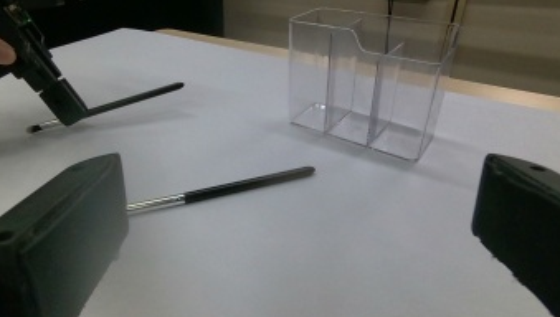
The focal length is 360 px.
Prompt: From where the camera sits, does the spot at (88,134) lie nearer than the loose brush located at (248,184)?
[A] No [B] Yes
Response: A

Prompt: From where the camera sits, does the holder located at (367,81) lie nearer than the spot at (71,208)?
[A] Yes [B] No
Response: B

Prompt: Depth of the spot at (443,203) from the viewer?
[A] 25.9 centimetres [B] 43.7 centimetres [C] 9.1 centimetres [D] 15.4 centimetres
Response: A

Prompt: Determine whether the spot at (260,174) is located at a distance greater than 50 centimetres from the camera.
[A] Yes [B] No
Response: B

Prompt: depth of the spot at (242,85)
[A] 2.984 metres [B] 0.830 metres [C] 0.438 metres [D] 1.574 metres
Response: C

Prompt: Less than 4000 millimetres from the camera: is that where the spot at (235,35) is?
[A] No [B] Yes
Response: B

